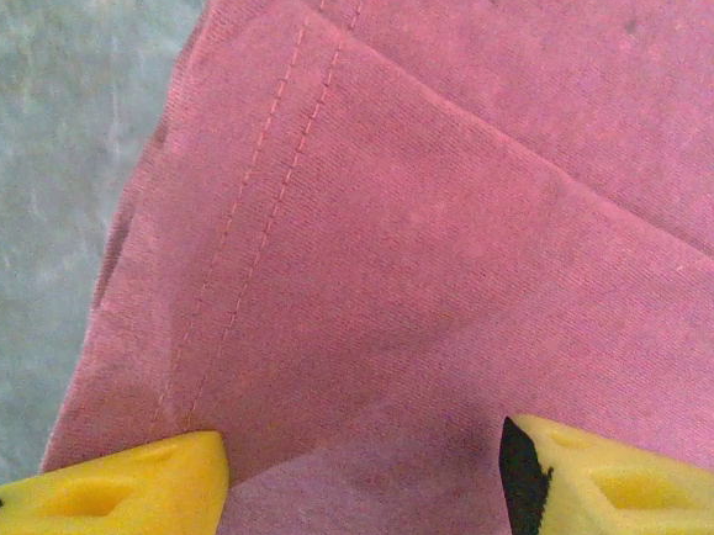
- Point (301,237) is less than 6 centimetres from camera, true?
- No
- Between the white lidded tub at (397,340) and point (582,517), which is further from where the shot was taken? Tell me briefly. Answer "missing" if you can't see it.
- missing
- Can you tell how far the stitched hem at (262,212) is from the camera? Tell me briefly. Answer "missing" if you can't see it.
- The depth is 8.9 centimetres.
